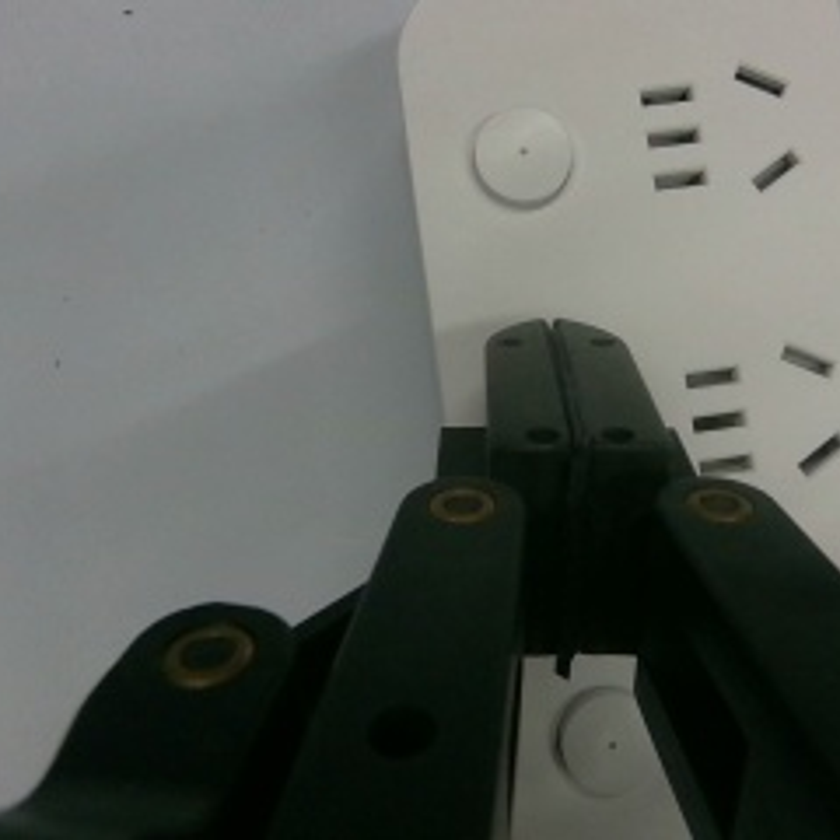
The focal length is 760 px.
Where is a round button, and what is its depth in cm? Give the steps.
Location: (526, 148)
Edges: (477, 159), (572, 159)
Span in pixels = 572 - 477 = 95 px
Physical span ≈ 1.4 cm
Depth = focal length · physical span / span in pixels = 760 · 1.4 / 95 = 11.2 cm
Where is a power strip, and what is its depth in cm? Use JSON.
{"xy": [642, 194], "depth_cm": 11.2}
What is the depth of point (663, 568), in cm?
7.3
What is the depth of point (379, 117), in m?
0.141
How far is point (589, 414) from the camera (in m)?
0.082
